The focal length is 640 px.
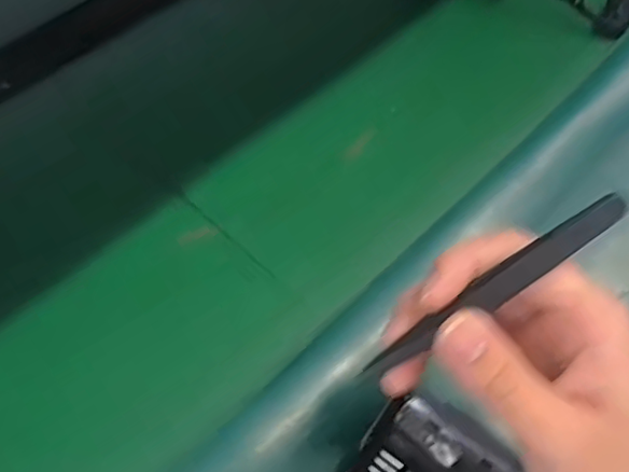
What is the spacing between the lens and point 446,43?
49.3 cm

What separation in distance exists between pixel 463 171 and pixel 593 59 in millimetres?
152

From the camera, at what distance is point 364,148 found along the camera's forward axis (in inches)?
17.63

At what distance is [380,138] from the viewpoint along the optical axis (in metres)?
0.450

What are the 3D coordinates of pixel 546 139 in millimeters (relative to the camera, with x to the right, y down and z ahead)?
(160, -66, 447)

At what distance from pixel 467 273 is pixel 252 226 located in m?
0.201

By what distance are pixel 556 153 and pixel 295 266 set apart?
189 mm

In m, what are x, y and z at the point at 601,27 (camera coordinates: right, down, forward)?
(0.222, -0.161, 0.505)

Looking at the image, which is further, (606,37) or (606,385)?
(606,37)

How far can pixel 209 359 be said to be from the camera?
0.401 m

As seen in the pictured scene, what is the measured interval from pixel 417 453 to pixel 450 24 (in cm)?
34.0

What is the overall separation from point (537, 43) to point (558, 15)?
4.0 centimetres

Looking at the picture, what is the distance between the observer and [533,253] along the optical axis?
23.7 cm

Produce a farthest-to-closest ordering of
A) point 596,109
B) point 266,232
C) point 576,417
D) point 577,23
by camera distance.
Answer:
point 577,23 → point 596,109 → point 266,232 → point 576,417

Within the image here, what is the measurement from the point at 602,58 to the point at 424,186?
186 millimetres

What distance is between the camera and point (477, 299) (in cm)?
24.2

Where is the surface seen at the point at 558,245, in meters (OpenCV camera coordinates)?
(0.088, 0.003, 0.235)

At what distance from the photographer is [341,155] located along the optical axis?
1.462 ft

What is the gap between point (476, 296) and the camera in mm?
242

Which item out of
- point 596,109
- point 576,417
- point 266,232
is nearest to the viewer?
point 576,417

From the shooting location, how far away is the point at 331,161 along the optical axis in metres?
0.444

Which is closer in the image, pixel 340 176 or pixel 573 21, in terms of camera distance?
pixel 340 176

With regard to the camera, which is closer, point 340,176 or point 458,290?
point 458,290
